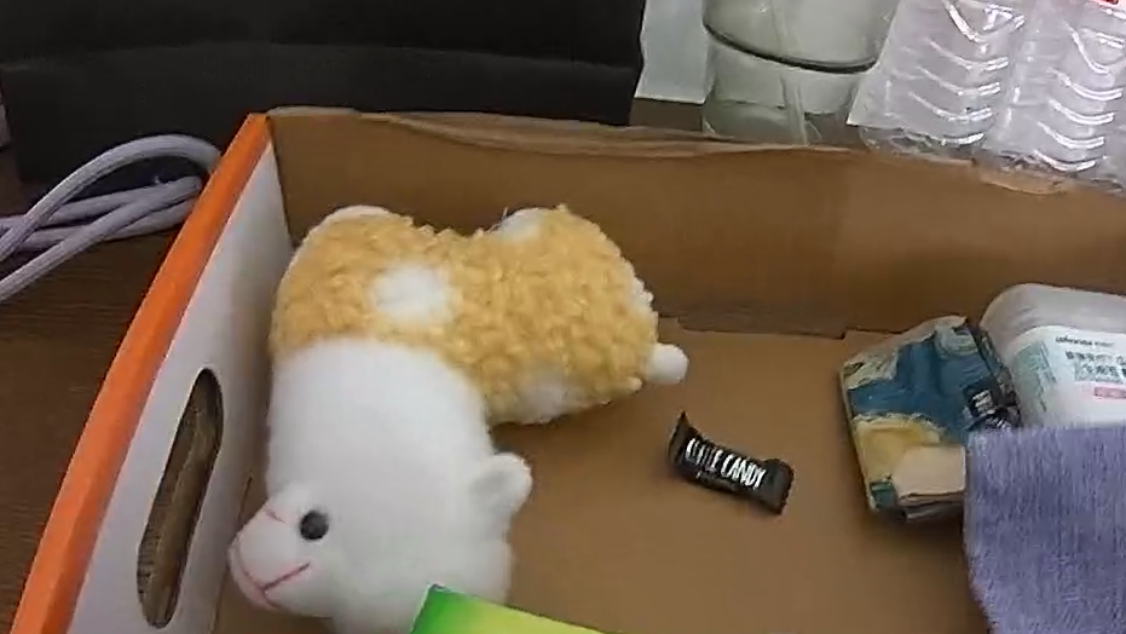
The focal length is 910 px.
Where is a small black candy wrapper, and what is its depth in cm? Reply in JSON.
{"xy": [732, 468], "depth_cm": 25.1}
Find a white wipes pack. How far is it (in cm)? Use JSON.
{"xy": [1095, 357], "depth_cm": 24.2}
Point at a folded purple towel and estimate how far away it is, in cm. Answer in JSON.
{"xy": [1113, 557], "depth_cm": 20.6}
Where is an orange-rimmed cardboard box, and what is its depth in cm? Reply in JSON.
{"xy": [97, 472], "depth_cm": 15.5}
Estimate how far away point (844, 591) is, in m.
0.23
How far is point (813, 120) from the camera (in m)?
0.36
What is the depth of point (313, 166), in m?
0.25
